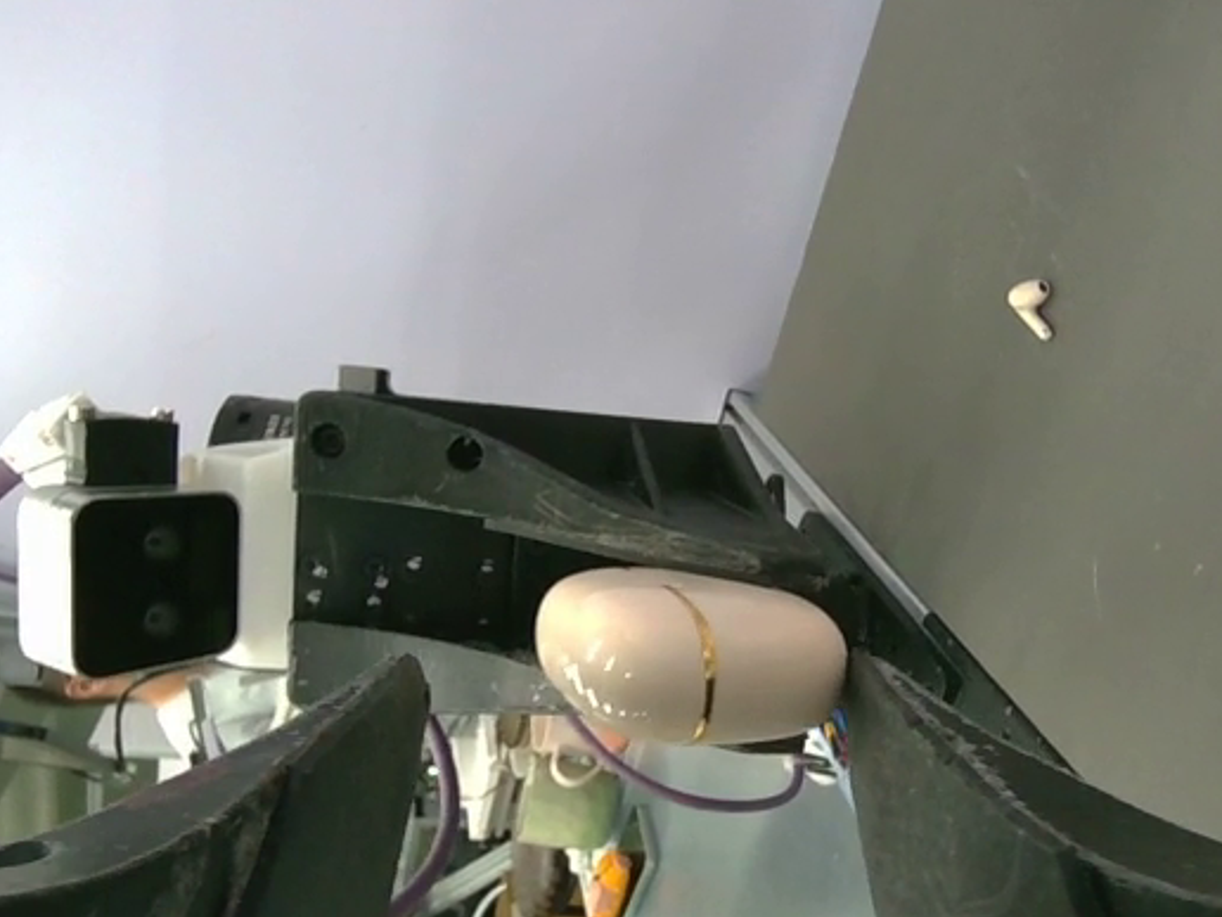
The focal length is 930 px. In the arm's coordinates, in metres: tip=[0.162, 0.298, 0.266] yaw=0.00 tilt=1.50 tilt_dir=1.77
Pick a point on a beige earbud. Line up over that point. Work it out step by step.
Beige earbud: at (1024, 299)
Spot straight below the gripper: (634, 671)
Offset right in the picture ≈ -0.121 m, ignoring height (the point only appears right of the landing spot because of the viewpoint)
Offset up in the picture ≈ 0.258 m
Picture right, in the arm's axes = (cos(yaw), sin(yaw)) = (cos(0.00), sin(0.00)) = (1.000, 0.000)
Picture up, in the arm's axes = (-sin(yaw), cos(yaw)) = (0.000, 1.000)
Move = offset right × picture right + offset up × picture up = -0.121 × (1.000, 0.000) + 0.258 × (0.000, 1.000) = (-0.121, 0.258) m
Target = tip + move = (0.162, 0.298) + (-0.121, 0.258) = (0.041, 0.556) m
Length of the move = √((-0.121)² + 0.258²) = 0.285 m
Already lined up (within 0.02 m)? 0.285 ≥ 0.02, so no
